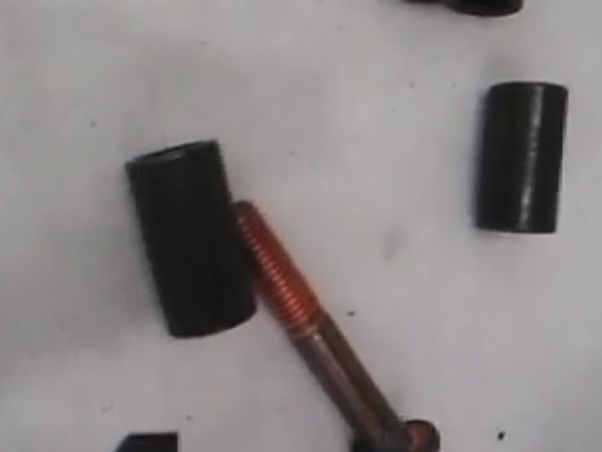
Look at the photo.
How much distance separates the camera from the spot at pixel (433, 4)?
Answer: 21.9 cm
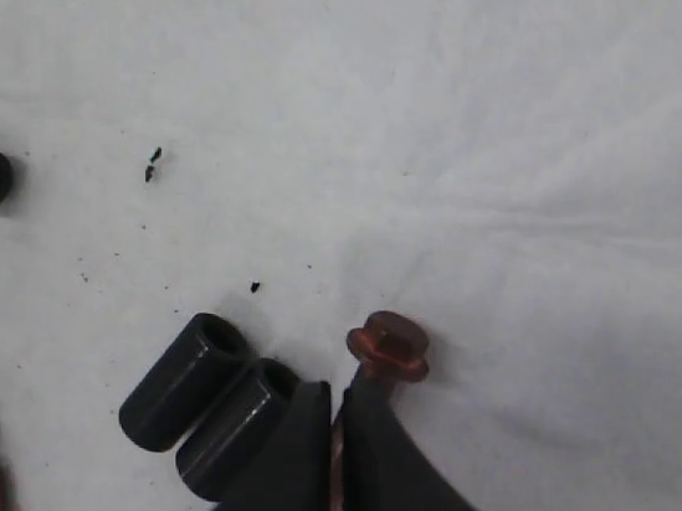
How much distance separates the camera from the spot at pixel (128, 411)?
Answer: 15.7 cm
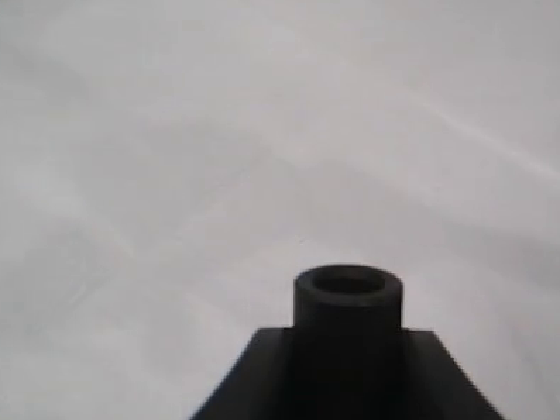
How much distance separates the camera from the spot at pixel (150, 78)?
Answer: 60.7 cm
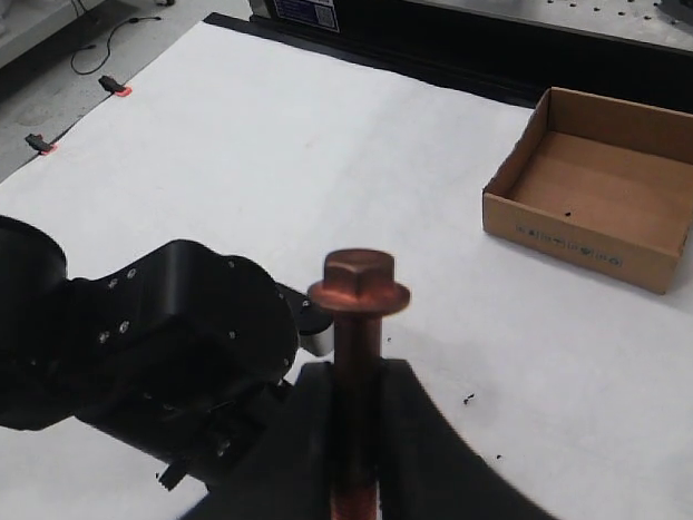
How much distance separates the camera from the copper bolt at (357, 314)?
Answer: 9.1 cm
